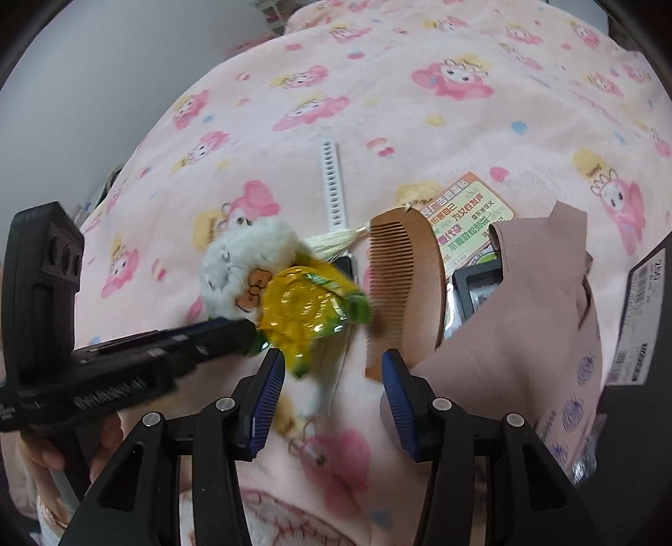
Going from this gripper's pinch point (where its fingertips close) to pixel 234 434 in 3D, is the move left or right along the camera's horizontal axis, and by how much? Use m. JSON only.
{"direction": "left", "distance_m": 0.032}

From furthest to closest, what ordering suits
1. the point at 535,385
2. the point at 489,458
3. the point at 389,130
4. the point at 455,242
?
the point at 389,130 → the point at 455,242 → the point at 535,385 → the point at 489,458

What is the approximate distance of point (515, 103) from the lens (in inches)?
6.20

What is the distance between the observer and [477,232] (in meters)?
0.156

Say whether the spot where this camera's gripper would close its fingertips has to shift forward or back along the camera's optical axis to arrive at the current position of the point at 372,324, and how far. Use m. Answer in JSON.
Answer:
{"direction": "forward", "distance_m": 0.040}

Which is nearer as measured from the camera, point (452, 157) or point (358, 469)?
point (358, 469)

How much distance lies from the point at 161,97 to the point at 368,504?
1.844 meters

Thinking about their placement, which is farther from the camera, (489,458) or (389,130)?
(389,130)

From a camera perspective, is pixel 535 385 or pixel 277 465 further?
pixel 277 465

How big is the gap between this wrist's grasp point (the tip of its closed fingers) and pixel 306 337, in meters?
0.027

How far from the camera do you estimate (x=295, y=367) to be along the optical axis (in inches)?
5.81

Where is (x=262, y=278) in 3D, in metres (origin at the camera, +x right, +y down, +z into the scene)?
(-0.045, -0.006, 0.164)

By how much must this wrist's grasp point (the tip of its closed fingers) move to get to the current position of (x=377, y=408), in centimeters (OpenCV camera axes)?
(2.5, 3.5, 1.0)

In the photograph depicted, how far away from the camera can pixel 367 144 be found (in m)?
0.206

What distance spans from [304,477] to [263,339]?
9.8cm

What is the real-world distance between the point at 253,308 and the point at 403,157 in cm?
16.9

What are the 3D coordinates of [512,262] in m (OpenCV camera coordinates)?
(0.103, -0.015, 0.122)

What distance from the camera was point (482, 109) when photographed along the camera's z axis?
0.572 ft

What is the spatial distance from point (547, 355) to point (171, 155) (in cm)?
49.1

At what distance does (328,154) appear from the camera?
0.211 meters

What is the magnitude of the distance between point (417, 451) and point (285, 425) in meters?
0.121

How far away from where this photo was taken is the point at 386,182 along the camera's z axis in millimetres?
195

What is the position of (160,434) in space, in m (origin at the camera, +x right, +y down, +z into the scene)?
(-0.054, 0.046, 0.057)

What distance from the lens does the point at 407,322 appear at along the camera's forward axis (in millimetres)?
155

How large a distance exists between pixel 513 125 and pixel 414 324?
8.27 inches

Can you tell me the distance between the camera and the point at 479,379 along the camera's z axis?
4.41 inches

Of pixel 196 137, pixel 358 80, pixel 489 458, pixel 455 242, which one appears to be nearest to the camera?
pixel 489 458
